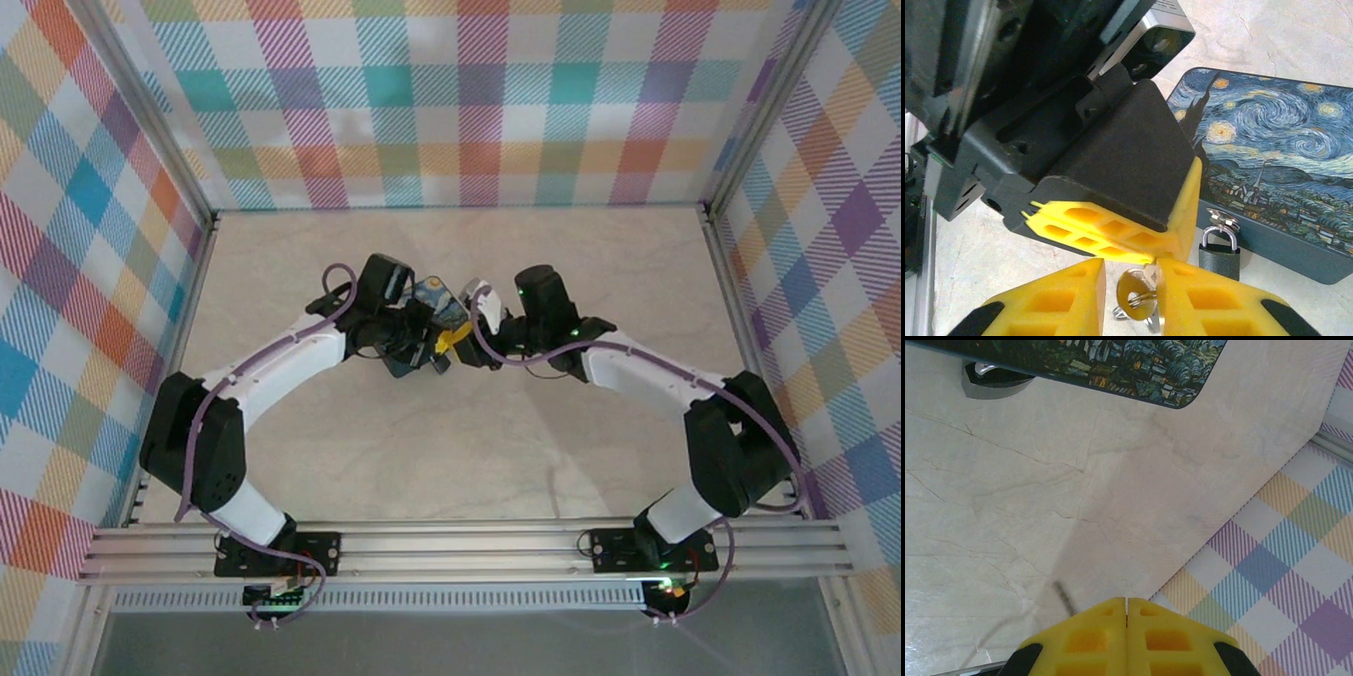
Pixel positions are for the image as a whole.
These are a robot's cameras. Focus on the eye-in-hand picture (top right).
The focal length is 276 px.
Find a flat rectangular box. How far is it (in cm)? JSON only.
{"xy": [1269, 155], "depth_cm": 19.5}
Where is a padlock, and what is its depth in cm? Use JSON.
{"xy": [1219, 258], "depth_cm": 21.4}
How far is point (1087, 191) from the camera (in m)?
0.067
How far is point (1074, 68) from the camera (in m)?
0.085
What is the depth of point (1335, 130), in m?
0.189
